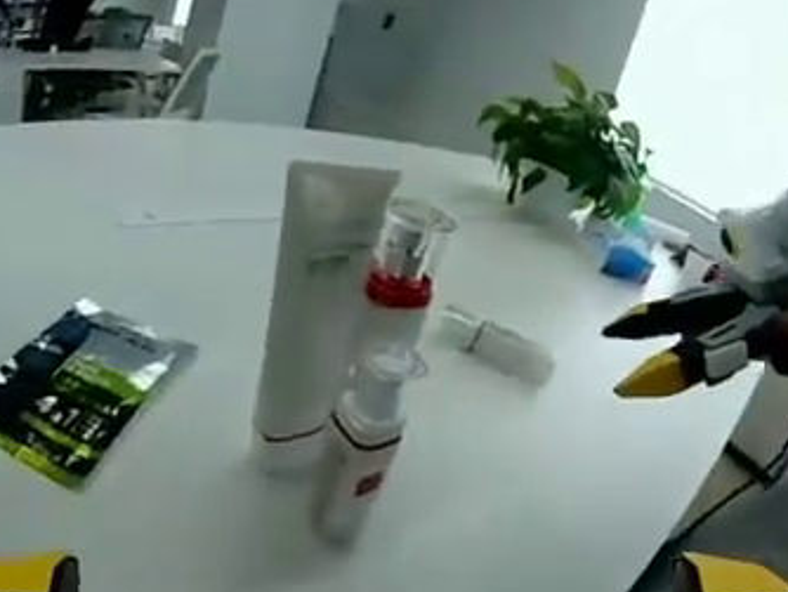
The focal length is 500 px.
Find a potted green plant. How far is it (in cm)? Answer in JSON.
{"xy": [565, 152], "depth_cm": 94.6}
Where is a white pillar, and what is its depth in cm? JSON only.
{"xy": [265, 34], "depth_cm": 255.1}
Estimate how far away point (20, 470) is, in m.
0.230
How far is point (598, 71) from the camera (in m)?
2.189
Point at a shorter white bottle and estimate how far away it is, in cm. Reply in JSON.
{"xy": [364, 428], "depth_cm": 21.9}
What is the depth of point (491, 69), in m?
2.645
